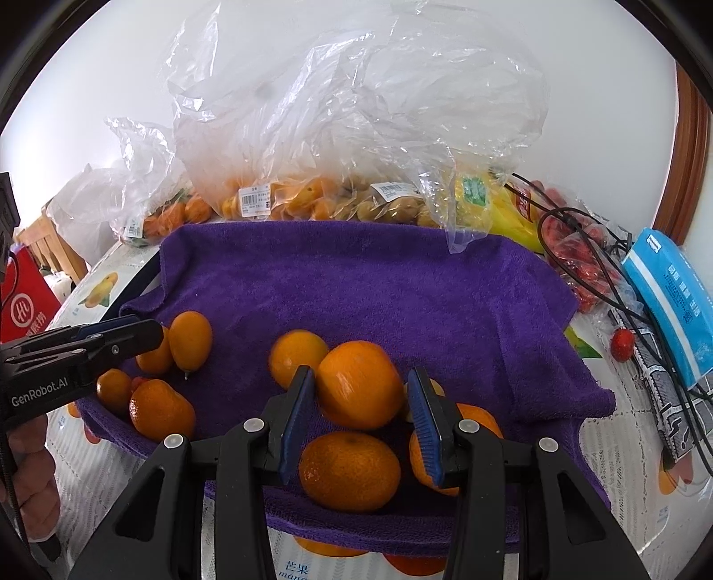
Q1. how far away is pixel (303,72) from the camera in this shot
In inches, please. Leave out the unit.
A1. 5.9

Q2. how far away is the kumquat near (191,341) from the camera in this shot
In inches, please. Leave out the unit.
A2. 5.9

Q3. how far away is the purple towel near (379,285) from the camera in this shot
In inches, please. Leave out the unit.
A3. 8.4

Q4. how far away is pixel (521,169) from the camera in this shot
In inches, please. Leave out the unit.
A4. 12.1

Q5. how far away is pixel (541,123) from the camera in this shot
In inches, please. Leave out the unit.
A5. 4.4

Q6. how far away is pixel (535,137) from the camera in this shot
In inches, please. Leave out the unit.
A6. 5.1

